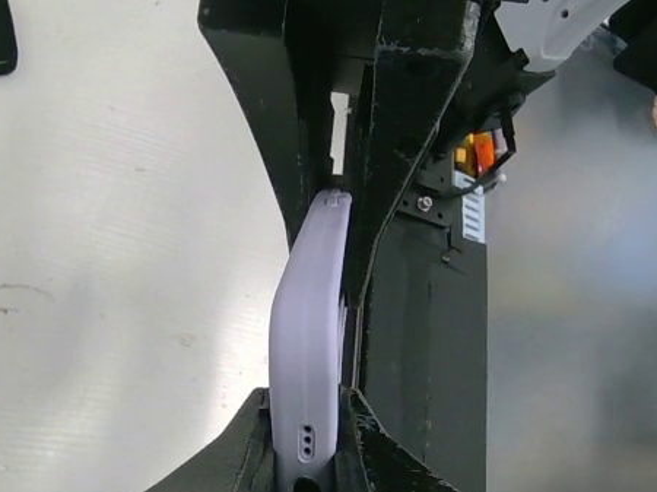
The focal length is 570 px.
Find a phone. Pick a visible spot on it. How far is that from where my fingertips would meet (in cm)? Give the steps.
Where the fingertips would meet: at (311, 401), depth ≈ 14.9 cm
Phone: at (307, 313), depth ≈ 10.3 cm
Forward = object depth - fingertip depth = 10.3 - 14.9 = -4.6 cm
Right of the fingertips ≈ -0.1 cm
Down from the fingertips ≈ -2.1 cm
Total distance = sqrt(forward^2 + right^2 + down^2) = sqrt((-4.6)^2 + (-0.1)^2 + (-2.1)^2) = 5.1 cm
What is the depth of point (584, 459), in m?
0.565
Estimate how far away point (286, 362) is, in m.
0.103
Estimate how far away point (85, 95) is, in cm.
42.4
